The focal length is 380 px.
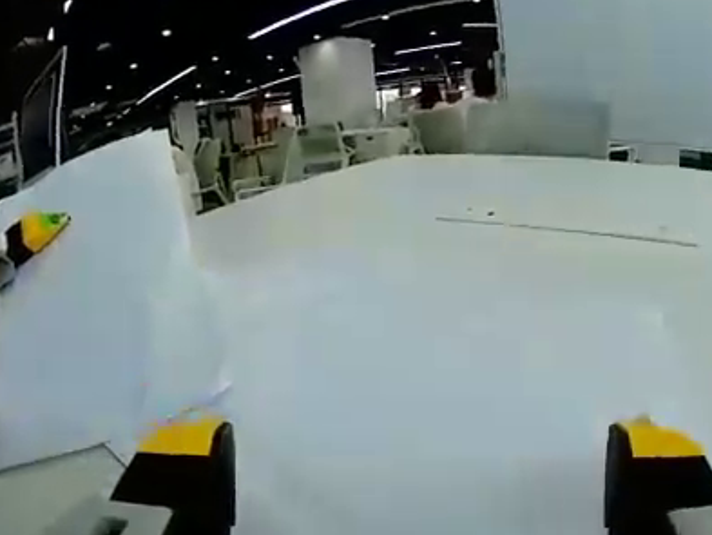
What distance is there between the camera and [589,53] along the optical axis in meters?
0.88

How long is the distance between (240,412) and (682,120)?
1.34m

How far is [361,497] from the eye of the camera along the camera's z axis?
0.12 meters

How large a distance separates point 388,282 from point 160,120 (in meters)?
6.35

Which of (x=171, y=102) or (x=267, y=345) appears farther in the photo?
(x=171, y=102)

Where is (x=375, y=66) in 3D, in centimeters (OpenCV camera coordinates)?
(21.5, -310.2, 533.3)

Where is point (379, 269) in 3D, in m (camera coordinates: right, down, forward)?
(0.020, 0.002, 0.325)

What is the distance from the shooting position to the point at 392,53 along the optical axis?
510.7 cm

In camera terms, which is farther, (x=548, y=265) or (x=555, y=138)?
(x=555, y=138)

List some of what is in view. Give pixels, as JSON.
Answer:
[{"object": "lifted sheets", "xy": [84, 298]}]

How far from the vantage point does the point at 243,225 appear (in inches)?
21.54

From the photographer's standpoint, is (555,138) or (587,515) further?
(555,138)

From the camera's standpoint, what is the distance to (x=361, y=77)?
5.38 meters

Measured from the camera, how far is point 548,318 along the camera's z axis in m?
0.21

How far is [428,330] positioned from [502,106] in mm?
1000

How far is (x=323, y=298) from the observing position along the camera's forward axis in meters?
0.29

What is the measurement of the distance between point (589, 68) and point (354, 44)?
16.896 feet

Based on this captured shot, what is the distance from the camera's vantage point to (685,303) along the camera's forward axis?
18.6 cm
